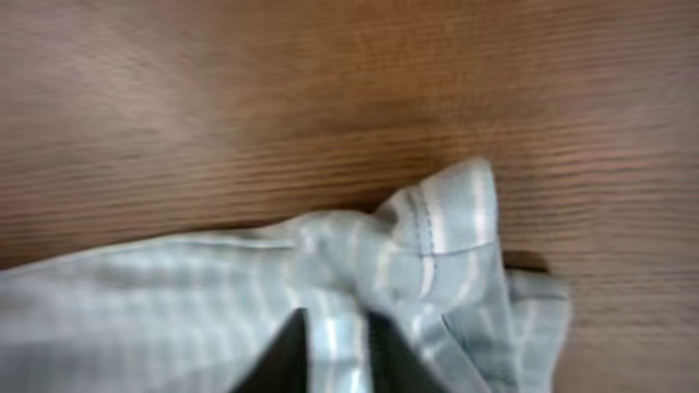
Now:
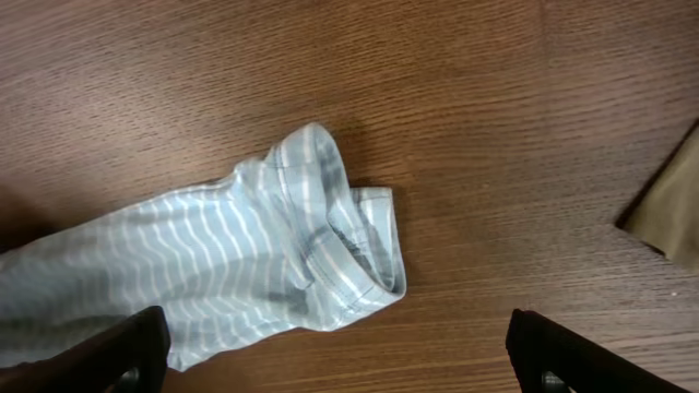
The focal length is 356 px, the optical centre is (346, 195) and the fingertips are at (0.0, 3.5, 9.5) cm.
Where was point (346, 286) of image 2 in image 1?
out of view
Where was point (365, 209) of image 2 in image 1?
[523, 314]
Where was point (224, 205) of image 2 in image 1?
[270, 279]
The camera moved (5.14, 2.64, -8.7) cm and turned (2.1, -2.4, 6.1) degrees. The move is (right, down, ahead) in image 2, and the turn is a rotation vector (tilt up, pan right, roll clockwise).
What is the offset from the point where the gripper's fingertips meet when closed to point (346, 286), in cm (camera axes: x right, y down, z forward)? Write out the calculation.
Same point in image 1: out of view, so can't triangulate
Depth: about 19.4 cm
Right of the camera = (x - centre x) * depth / focal length = (346 - 346) * 19.4 / 356 = 0.0 cm
Down from the camera = (y - centre y) * depth / focal length = (286 - 195) * 19.4 / 356 = 5.0 cm
Offset = (right, down, depth) - fingertips = (0.0, 5.0, 19.4) - (0.0, 3.5, 9.5) = (0.0, 1.5, 9.9) cm
Would the fingertips close on that exact spot? no
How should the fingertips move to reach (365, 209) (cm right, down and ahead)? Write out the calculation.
Same point in image 1: (523, 314)
Lens distortion: small
With the camera's turn undone = (523, 314) rotated by (-2.1, 2.4, -6.1) degrees = (557, 310)
Shift in x = 557 - 365 = 192 px
Pixels from centre = 557 - 346 = 211 px
Depth = (focal length * move right - pixels from centre * move ahead) / shift = (356 * 5.14 - 211 * (-8.7)) / 192 = (1829.84 - (-1835.7)) / 192 = 3665.54 / 192 = 19.1 cm
Right of the camera = (x - centre x) * depth / focal length = (365 - 346) * 19.1 / 356 = 1.0 cm
Down from the camera = (y - centre y) * depth / focal length = (209 - 195) * 19.1 / 356 = 0.8 cm
Offset = (right, down, depth) - fingertips = (1.0, 0.8, 19.1) - (0.0, 3.5, 9.5) = (1.0, -2.7, 9.6) cm
Would the fingertips close on that exact spot? no
